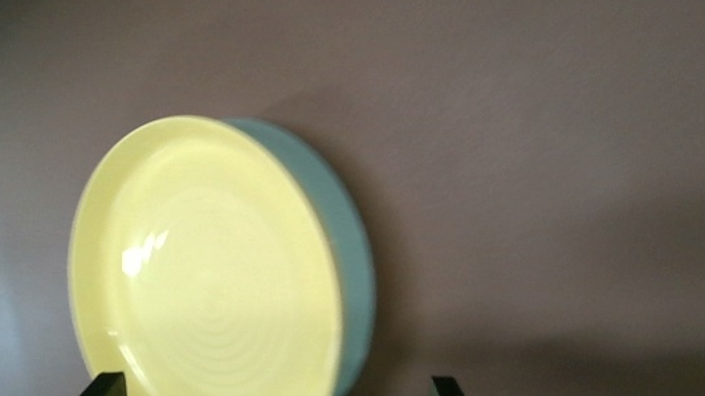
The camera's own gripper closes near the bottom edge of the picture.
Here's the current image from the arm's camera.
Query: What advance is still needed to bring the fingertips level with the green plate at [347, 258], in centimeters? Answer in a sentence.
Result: Along the tool axis, the green plate at [347, 258] sits beyond the tool tip by 7.4 cm.
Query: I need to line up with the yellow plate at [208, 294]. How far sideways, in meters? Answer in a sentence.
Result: The TCP must translate sideways to align with the yellow plate at [208, 294], by 0.047 m left.
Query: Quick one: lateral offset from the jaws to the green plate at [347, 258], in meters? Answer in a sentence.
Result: Lining my fingers up with the green plate at [347, 258] takes a sideways move of 0.025 m right.
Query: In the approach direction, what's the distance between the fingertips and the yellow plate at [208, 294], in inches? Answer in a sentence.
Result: The gripper's remaining advance to be level with the yellow plate at [208, 294] is 4.6 in.
